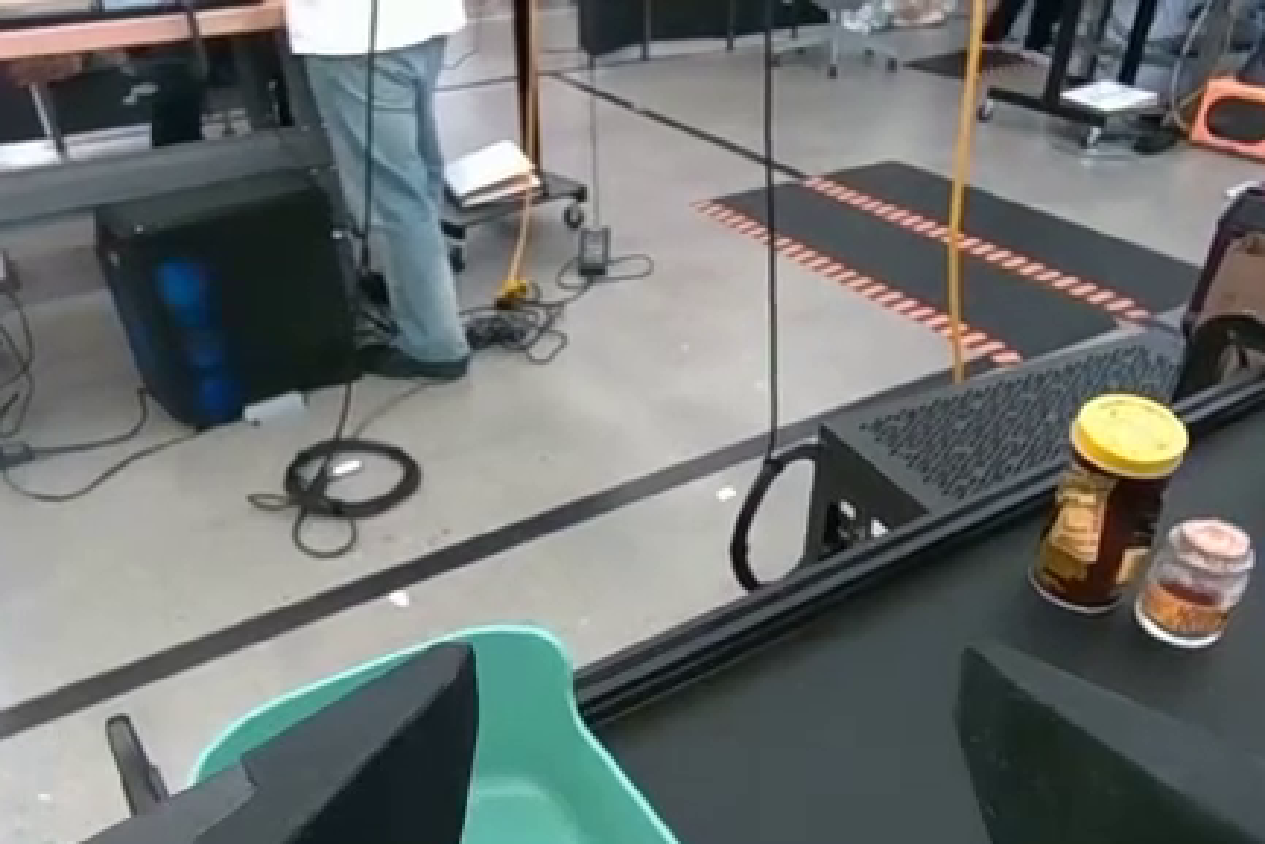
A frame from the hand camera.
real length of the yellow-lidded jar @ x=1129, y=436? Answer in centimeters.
around 11.3 centimetres
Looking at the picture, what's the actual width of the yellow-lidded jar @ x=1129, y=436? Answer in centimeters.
around 4.8 centimetres
